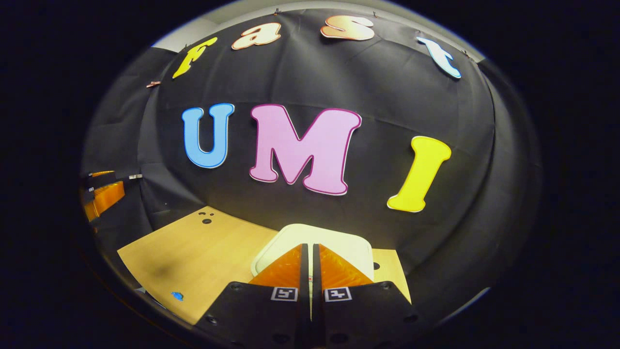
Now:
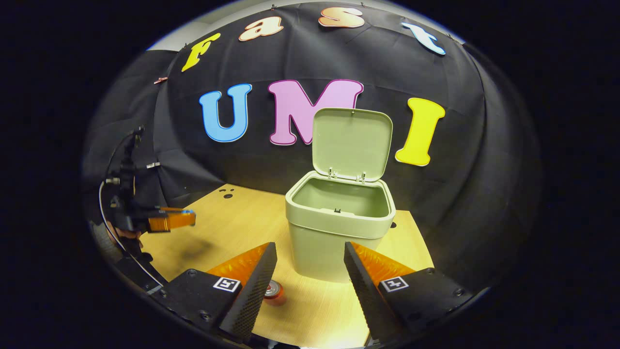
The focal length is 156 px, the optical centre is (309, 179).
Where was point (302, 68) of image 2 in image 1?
[292, 90]
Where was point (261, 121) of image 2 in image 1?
[242, 150]
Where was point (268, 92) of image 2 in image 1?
[250, 117]
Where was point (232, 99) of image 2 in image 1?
[213, 120]
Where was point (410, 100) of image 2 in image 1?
[414, 139]
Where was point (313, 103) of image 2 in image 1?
[299, 136]
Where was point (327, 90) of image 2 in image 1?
[317, 122]
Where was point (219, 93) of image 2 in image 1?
[201, 110]
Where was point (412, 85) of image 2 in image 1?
[420, 118]
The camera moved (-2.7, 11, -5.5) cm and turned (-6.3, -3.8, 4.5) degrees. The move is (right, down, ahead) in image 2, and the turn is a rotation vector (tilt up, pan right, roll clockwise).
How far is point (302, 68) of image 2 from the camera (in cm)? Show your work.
Same point in image 1: (292, 90)
Lens distortion: too large to triangulate
Estimated depth ≈ 42.9 cm
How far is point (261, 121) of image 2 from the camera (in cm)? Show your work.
Same point in image 1: (242, 150)
Lens distortion: too large to triangulate
Estimated depth ≈ 57.7 cm
